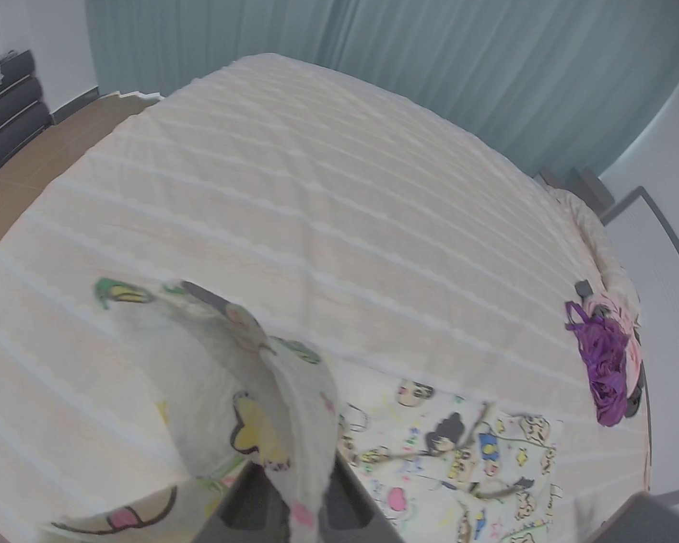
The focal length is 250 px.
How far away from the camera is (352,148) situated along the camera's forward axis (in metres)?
0.50

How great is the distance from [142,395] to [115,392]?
0.091 ft

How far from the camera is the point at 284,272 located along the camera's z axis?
27.8cm

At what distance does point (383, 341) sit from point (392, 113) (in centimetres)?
75.8

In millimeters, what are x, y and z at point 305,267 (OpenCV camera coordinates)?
(-40, -5, 292)

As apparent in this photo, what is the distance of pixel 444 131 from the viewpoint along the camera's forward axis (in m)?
0.84

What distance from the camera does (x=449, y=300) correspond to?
0.35 m

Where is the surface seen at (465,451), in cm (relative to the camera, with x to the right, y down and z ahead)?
(15.0, 19.2, 22.4)

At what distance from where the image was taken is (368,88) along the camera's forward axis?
0.85m

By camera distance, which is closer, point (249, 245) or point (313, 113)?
point (249, 245)

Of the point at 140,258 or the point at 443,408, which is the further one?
the point at 443,408

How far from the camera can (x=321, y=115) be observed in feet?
1.83

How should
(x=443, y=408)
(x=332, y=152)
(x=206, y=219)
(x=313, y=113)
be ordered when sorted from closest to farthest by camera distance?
(x=443, y=408)
(x=206, y=219)
(x=332, y=152)
(x=313, y=113)

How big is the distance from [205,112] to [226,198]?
11.61 inches

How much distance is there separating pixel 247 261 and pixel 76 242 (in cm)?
22.5

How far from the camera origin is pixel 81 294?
0.17 metres

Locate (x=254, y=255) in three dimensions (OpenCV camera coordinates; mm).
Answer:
(-97, -19, 277)

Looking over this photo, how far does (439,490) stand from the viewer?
0.625 ft

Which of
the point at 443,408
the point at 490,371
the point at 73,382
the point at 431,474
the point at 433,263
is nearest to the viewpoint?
the point at 73,382

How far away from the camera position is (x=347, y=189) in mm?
409

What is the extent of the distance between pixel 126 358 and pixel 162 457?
0.10 m

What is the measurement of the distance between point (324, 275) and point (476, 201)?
49.0 centimetres

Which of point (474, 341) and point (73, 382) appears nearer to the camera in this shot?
point (73, 382)
